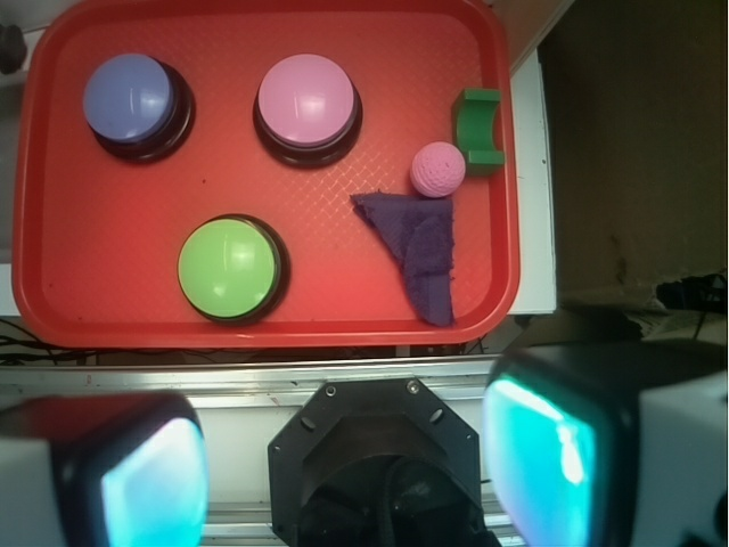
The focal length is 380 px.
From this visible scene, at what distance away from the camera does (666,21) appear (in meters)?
0.241

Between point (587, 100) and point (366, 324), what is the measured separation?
0.283 meters

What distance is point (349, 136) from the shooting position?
11.59 inches

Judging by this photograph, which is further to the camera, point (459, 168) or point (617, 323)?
point (617, 323)

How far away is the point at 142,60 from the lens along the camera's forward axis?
0.286 m

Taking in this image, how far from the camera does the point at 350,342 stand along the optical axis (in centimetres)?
29.1

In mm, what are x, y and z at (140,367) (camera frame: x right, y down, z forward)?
(-165, 71, 295)

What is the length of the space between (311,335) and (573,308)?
0.237 metres

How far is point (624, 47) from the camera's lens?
0.284 metres

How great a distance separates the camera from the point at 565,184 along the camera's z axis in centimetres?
32.2

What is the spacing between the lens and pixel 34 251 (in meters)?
0.293

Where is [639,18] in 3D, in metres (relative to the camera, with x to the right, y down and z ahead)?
(0.233, -0.207, 0.263)

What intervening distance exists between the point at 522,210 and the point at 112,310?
352 millimetres

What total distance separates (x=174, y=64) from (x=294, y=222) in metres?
0.175

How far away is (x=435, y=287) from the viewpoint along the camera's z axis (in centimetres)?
29.4

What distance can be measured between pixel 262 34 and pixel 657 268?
38.7cm

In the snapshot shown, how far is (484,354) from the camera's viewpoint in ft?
1.002

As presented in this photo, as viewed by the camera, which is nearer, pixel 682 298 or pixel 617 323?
pixel 682 298

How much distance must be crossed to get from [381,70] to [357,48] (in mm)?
29

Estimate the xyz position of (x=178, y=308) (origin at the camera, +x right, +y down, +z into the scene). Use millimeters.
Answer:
(-135, 24, 300)
